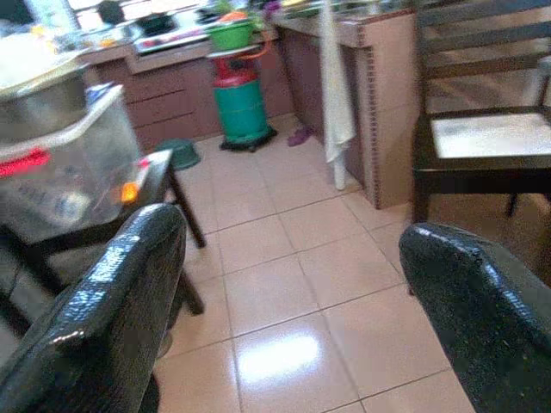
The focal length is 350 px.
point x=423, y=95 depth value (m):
1.068
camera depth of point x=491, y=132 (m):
0.894
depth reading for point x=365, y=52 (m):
1.096
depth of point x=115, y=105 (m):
1.008
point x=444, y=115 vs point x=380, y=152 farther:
point x=380, y=152
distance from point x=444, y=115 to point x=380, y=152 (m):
0.276
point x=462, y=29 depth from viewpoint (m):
1.028
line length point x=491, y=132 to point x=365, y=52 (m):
0.444
